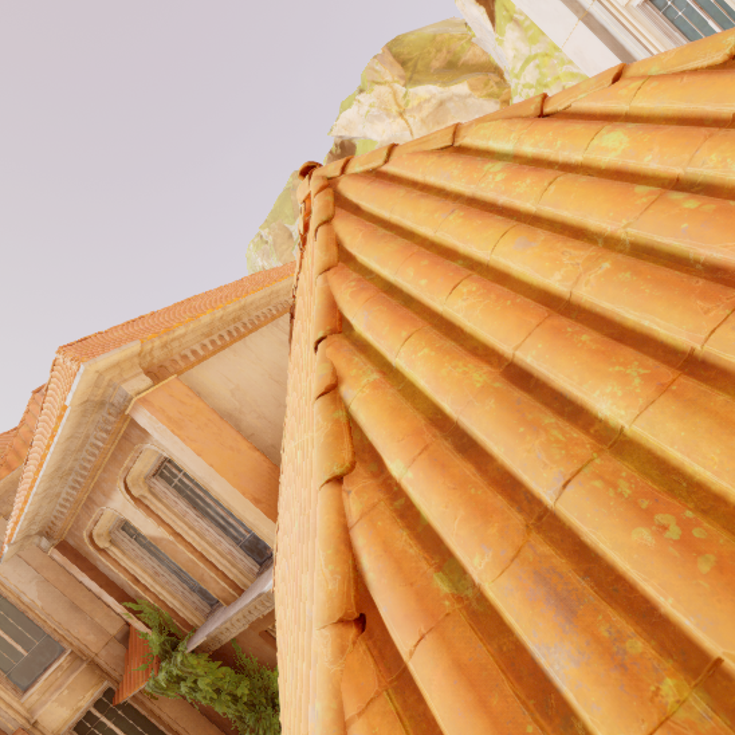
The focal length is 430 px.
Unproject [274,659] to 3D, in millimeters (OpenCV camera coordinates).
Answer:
(-1786, 5667, 8667)

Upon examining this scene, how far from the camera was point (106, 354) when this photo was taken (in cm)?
601

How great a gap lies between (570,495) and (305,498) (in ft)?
5.51

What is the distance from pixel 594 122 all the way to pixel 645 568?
5.18 feet

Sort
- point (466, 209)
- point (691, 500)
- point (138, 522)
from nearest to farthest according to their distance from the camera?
point (691, 500), point (466, 209), point (138, 522)

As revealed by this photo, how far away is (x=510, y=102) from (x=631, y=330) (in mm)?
17041

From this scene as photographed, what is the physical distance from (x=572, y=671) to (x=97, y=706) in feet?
45.9

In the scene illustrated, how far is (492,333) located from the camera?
54.5 inches

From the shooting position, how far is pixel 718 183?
3.93 ft

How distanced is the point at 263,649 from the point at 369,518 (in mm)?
9128

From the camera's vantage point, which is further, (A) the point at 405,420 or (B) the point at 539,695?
(A) the point at 405,420

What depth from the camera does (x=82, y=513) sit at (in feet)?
28.4

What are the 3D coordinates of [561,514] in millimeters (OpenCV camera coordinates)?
(469, 353, 1020)

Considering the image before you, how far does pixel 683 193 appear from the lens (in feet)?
4.01

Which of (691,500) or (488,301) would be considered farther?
(488,301)

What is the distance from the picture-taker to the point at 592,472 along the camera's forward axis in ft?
3.26

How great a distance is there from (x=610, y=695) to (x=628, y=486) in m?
0.40

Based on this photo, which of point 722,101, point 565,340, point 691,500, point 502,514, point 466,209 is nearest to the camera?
point 691,500

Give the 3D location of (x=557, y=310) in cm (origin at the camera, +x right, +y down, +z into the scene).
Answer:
(61, -18, 132)

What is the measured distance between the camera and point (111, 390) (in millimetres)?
6436

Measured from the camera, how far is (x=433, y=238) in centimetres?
186

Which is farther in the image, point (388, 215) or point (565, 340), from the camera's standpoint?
point (388, 215)

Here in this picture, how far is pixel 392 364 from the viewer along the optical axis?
164cm
